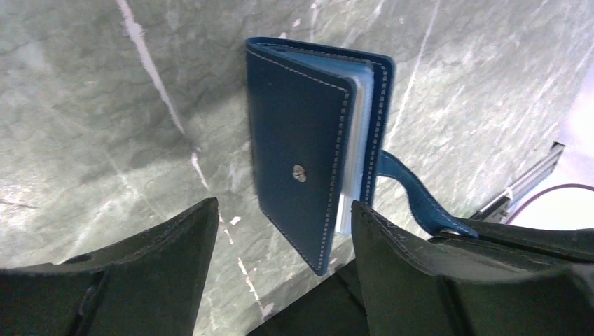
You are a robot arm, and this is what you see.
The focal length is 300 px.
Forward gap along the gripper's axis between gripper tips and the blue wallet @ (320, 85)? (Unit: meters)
approximately 0.021 m
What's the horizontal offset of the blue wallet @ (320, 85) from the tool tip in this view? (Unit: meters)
0.015 m right
